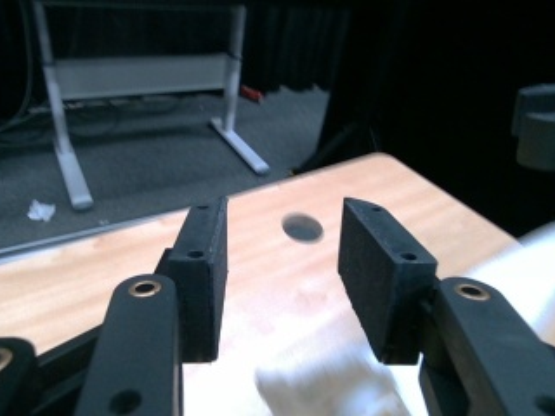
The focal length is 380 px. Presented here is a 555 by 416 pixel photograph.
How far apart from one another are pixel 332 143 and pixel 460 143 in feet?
1.544

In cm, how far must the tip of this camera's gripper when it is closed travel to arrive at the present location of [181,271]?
4.6

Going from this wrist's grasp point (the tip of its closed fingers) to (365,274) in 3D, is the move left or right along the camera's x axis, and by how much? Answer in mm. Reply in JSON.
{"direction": "right", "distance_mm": 20}

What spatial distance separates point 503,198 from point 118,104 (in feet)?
5.726

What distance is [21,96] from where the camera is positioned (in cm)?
157.1

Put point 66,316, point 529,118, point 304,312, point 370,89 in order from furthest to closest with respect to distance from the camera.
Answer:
point 370,89 → point 304,312 → point 66,316 → point 529,118

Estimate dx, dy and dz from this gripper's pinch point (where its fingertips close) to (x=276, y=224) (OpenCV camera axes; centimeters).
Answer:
(-0.3, 1.2, 33.6)

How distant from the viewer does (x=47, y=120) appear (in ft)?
5.387

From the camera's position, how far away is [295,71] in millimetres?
2425

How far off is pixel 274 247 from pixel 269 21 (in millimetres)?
2006

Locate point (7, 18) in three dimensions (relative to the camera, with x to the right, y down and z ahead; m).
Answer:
(-1.068, -0.753, 1.401)

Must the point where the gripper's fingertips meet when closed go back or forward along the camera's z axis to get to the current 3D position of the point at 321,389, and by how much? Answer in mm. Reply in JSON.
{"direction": "forward", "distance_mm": 192}

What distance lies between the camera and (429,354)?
0.243 feet

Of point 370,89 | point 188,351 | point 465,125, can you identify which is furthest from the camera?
point 370,89

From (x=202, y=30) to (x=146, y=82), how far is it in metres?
0.475

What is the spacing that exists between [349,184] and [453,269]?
17.5 centimetres

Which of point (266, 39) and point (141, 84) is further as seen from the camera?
point (266, 39)

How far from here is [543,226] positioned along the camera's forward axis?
3.617 ft

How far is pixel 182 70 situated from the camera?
1.600m

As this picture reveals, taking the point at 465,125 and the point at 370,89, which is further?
the point at 370,89

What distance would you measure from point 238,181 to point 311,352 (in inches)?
50.56

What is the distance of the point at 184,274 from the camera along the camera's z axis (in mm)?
73

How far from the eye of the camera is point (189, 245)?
78mm

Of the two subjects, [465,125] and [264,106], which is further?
[264,106]

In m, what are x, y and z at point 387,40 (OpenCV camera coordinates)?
(0.379, -0.581, 1.335)

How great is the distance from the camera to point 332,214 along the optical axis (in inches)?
19.15

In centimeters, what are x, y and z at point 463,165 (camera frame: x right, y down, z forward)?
(60.8, -14.0, 128.3)
